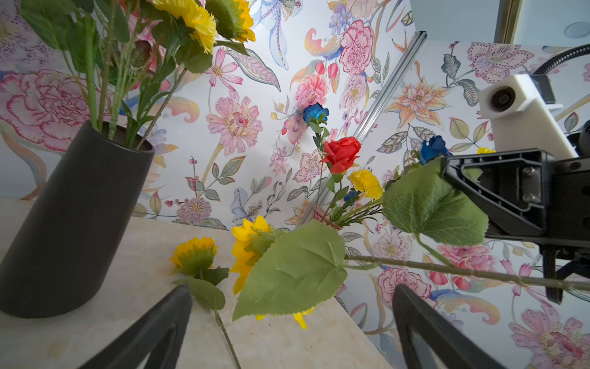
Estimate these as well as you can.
fingertips to the yellow pompom flower at [195, 252] along approach axis:
232 mm
fingertips → the black vase:
287 mm
the yellow pompom flower at [195, 252] offset from gripper (L/R):
185 mm left
